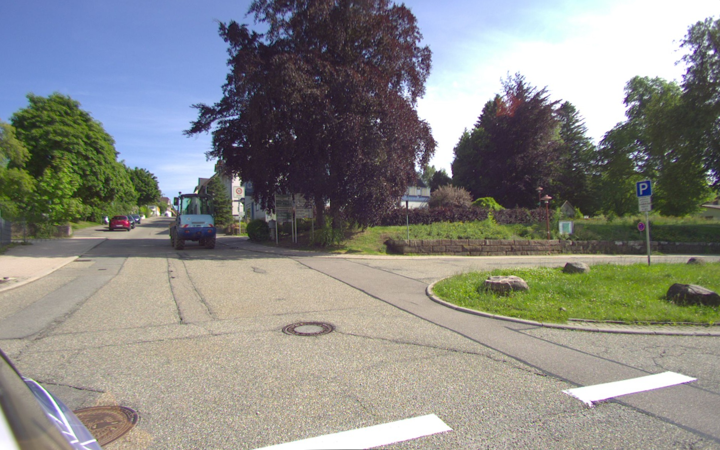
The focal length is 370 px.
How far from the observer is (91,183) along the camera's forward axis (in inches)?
1441

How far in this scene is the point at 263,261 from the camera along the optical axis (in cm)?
1322

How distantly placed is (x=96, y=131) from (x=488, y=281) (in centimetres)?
3644

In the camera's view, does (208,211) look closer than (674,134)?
Yes

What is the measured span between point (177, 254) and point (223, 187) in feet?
113

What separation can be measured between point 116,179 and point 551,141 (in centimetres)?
6315

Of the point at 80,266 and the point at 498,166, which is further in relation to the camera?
the point at 498,166

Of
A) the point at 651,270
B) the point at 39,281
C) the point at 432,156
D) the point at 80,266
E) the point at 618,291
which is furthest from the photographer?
the point at 432,156

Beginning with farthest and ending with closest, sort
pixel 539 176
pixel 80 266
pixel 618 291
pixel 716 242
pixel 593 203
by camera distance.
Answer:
pixel 593 203, pixel 539 176, pixel 716 242, pixel 80 266, pixel 618 291

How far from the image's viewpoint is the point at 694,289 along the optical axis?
274 inches

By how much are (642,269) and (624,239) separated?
19053 mm

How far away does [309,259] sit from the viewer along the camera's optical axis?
14.2 m

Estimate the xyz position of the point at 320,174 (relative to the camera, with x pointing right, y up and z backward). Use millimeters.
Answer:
(-1626, 2287, -17888)

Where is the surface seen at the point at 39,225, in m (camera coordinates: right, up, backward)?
(-19.99, -0.12, -23.79)

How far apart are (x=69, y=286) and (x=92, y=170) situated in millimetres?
28572

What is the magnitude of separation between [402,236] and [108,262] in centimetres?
1364

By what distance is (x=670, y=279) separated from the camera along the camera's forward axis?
347 inches

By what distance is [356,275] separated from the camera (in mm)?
10307

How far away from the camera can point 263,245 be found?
1892 centimetres

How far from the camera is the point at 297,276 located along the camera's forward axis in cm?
975

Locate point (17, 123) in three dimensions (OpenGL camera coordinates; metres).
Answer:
(-27.56, 7.98, -30.62)

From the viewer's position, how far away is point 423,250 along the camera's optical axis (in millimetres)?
18831

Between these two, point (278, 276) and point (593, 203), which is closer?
point (278, 276)
